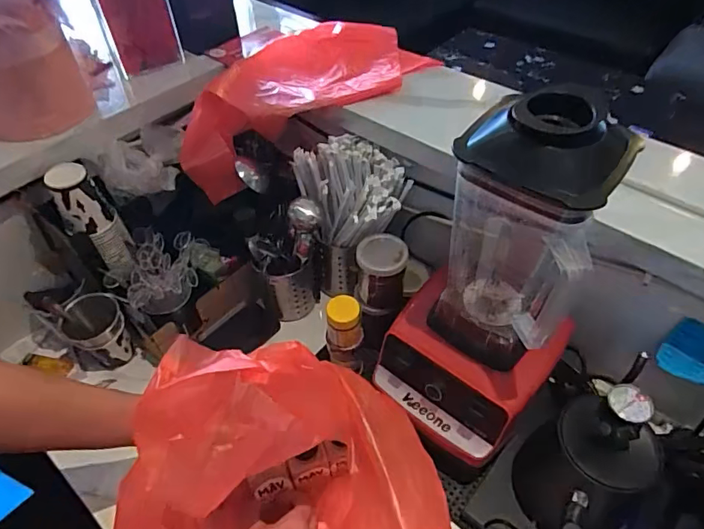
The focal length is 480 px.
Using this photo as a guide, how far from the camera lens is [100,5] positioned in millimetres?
713

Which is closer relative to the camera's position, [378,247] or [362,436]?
[362,436]

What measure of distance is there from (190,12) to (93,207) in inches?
16.03

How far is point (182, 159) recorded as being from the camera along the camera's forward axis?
70.0 cm

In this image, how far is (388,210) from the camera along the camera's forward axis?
0.652 m

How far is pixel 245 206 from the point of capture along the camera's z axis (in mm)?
707

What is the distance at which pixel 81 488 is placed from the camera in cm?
64.2

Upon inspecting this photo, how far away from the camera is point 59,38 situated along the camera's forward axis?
2.024 feet

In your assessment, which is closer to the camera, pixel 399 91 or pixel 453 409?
pixel 453 409

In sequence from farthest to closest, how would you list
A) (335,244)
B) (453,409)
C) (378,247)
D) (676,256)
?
(335,244) > (378,247) > (453,409) > (676,256)

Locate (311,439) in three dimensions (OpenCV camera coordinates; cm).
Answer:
(-3.8, 16.3, 44.3)

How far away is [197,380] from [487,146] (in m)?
0.300

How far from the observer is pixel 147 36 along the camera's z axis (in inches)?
29.90

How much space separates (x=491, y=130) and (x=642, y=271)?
27.6 centimetres

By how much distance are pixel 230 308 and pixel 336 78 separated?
39.8 cm

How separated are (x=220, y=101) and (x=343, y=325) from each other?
36.0 cm

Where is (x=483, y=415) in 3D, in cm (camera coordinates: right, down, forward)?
(15.7, 18.1, 57.0)

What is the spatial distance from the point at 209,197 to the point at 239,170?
0.063 metres

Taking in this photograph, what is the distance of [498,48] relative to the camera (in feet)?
6.843

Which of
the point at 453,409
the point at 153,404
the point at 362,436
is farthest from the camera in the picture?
the point at 453,409

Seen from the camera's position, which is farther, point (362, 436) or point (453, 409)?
point (453, 409)

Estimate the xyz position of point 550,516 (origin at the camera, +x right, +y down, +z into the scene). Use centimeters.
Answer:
(24.3, 30.8, 58.2)

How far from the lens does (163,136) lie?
0.722 m
